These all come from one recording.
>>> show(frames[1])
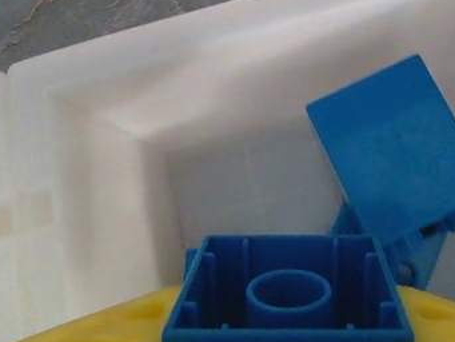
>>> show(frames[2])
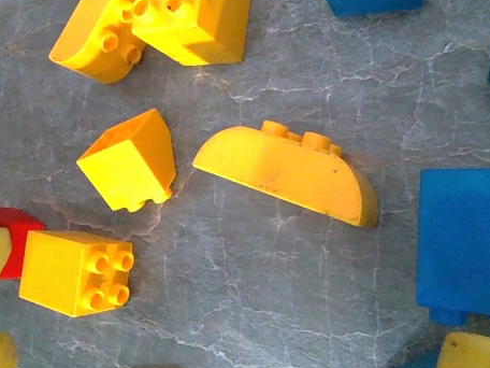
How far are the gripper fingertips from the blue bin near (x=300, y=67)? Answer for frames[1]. 2.5 in
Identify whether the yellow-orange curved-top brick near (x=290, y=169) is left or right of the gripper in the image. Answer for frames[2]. right
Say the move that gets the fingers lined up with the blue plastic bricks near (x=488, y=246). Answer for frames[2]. 2.7 in to the right / 0.5 in up
